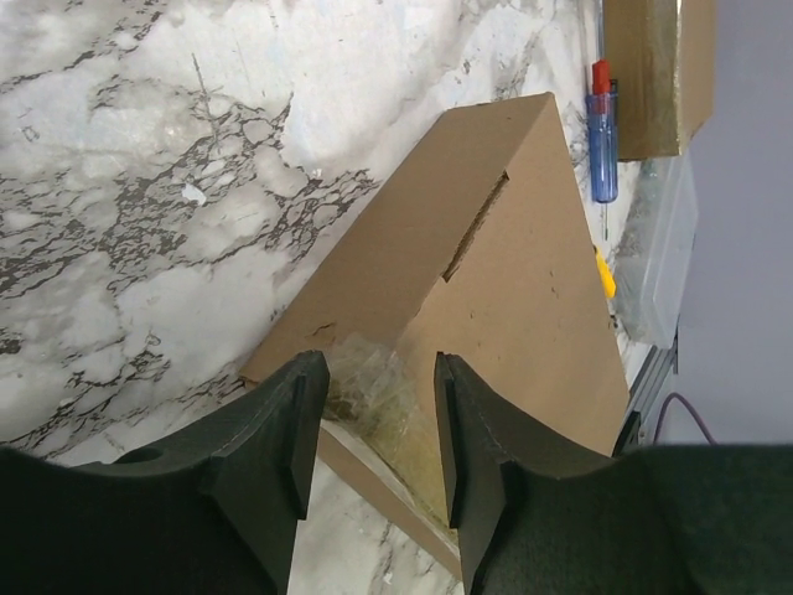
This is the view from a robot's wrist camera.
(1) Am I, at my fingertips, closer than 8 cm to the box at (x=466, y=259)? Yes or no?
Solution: Yes
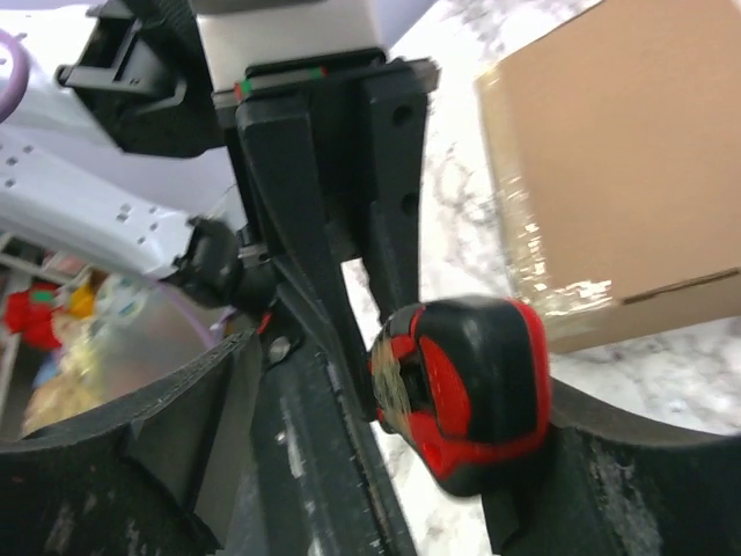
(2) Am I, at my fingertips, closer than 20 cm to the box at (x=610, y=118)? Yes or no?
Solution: No
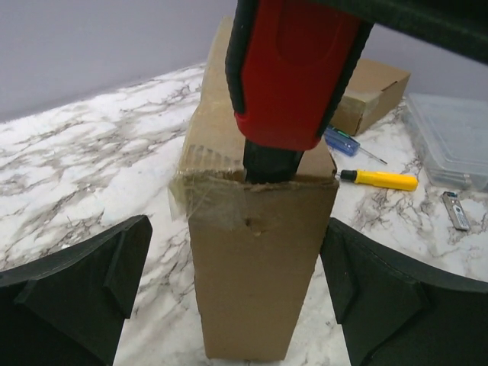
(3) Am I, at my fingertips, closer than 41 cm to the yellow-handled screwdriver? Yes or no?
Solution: Yes
